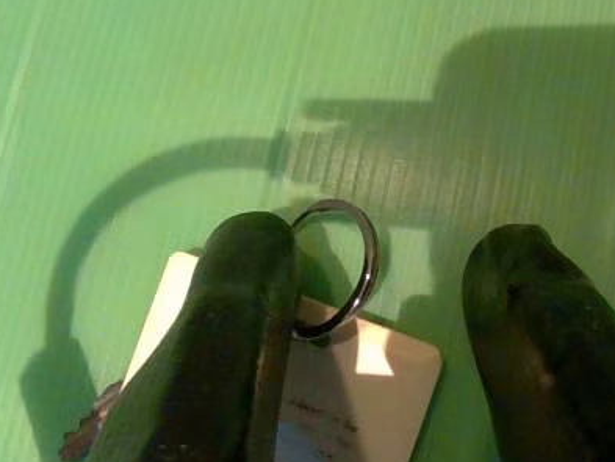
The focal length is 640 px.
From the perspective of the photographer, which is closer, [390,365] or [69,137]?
[390,365]

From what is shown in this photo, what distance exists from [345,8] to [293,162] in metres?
0.034

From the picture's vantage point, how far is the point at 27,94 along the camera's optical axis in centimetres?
15.0

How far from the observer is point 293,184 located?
0.412 ft

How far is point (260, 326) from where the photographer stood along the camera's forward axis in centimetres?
7.1

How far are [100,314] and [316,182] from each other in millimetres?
52

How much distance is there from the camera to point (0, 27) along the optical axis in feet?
0.514

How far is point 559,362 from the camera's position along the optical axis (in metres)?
0.066

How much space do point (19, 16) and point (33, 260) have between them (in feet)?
0.201

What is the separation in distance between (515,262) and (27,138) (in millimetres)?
114

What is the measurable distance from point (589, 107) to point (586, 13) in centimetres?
1.9

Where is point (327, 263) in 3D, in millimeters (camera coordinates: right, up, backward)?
(4, -6, -120)

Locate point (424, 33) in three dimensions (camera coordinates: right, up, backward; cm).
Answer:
(2.3, 3.9, -12.5)

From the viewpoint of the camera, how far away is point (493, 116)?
118 millimetres

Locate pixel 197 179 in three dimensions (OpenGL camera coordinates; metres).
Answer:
(-0.022, 0.011, -0.131)

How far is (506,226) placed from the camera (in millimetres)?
112

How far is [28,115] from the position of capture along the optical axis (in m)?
0.148

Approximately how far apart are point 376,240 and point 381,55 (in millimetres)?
38

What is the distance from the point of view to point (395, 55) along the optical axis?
0.411 feet

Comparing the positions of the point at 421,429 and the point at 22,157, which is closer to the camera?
the point at 421,429
